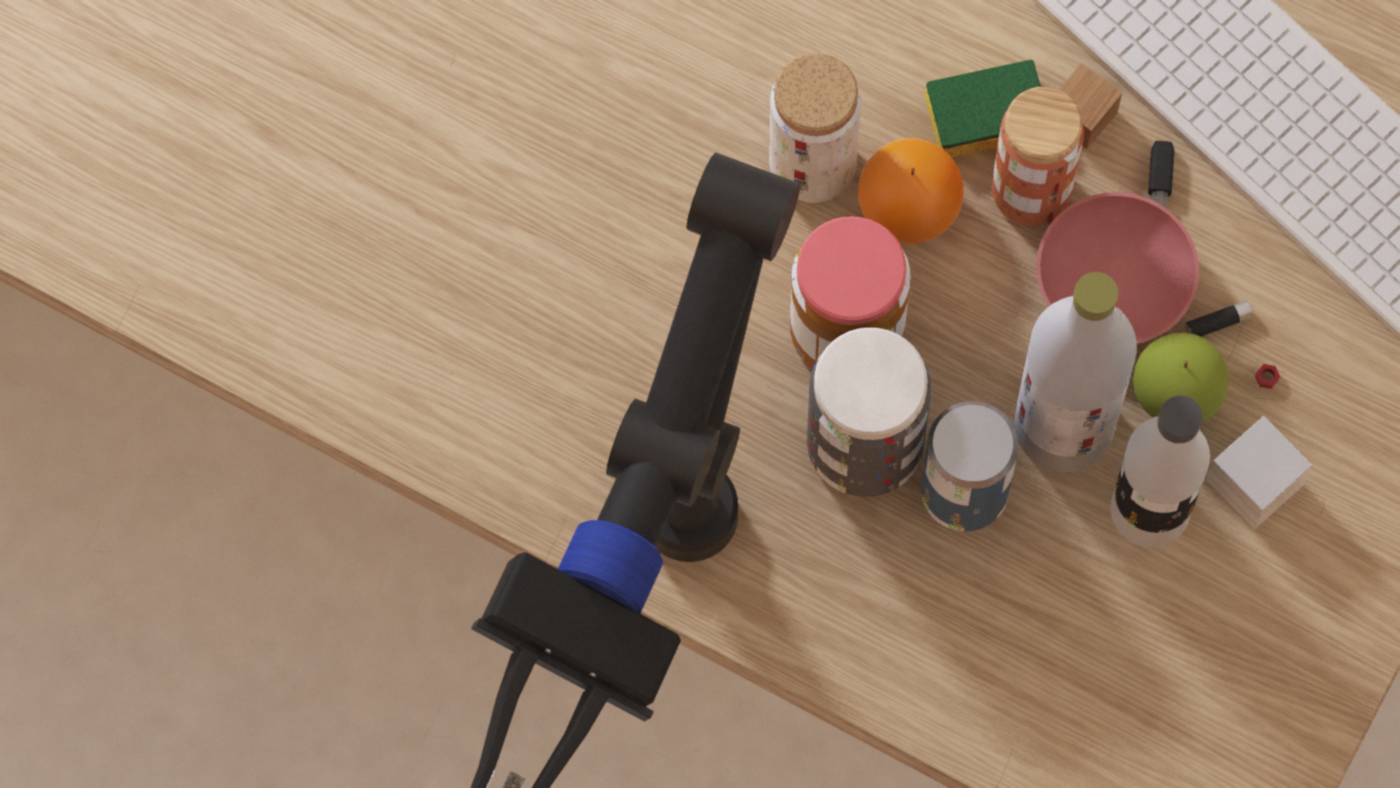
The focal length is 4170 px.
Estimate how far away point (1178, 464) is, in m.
2.962
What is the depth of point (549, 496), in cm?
313.9
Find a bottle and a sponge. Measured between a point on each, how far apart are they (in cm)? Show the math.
Bottle: pixel (1075, 377), depth ≈ 295.0 cm
Sponge: pixel (976, 105), depth ≈ 320.1 cm
Gap in the image plane ≈ 21.6 cm
Depth gap = 320.1 - 295.0 = 25.1 cm
Straight-line distance = sqrt(gap in the image plane^2 + depth gap^2) = sqrt(21.6^2 + 25.1^2) = 33.1 cm
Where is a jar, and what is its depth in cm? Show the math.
Pixel: (868, 412)
Opposite edges: (808, 409), (927, 415)
Span in the image = sqrt((927 - 808)^2 + (415 - 409)^2) = 119 px
Real span ≈ 8.6 cm
Distance from the camera = focal length * real span / span in the image = 4170 * 8.6 / 119 = 301.4 cm
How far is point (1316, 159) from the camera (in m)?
3.197
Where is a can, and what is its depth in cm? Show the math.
Pixel: (969, 466)
Opposite edges: (925, 459), (1012, 473)
Span in the image = sqrt((1012 - 925)^2 + (473 - 459)^2) = 88 px
Real span ≈ 6.4 cm
Distance from the camera = focal length * real span / span in the image = 4170 * 6.4 / 88 = 303.3 cm
